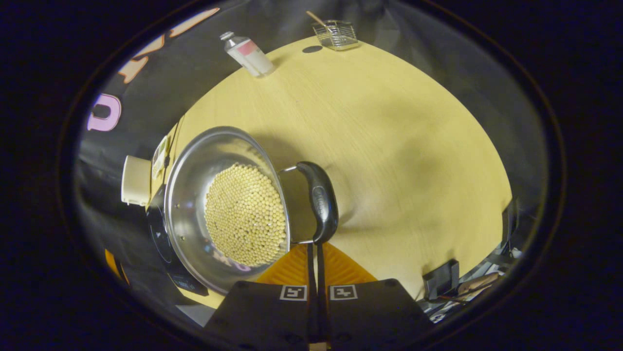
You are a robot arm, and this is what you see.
[request] Along the viewing direction, how far away is the steel pot at column 194, row 195?
Options: 0.936 metres | 1.830 metres | 0.478 metres | 0.245 metres
[reply] 0.245 metres
[request] Quick one: depth of the wooden table at column 389, row 146?
Options: 0.181 metres | 0.115 metres
[reply] 0.181 metres
[request] Depth reading at the point at column 399, row 77?
Options: 0.405 metres | 0.189 metres
[reply] 0.189 metres
[request] how far away is the point at column 243, row 243 from the steel pot at column 194, row 195
Options: 0.076 metres | 0.148 metres
[reply] 0.148 metres
[request] What distance is the point at column 397, row 169 from the camera at?
Options: 0.696 metres | 0.348 metres | 1.393 metres | 0.174 metres
[reply] 0.174 metres
